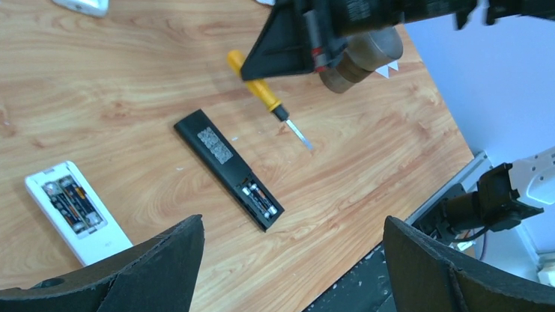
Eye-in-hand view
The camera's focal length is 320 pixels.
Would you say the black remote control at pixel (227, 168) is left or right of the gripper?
left
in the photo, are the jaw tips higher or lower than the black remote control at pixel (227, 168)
lower
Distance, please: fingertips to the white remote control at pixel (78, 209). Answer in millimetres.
roughly 201 mm
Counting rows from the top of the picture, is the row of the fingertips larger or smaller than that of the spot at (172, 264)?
smaller
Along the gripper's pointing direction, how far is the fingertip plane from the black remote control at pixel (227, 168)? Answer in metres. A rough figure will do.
roughly 0.15 m
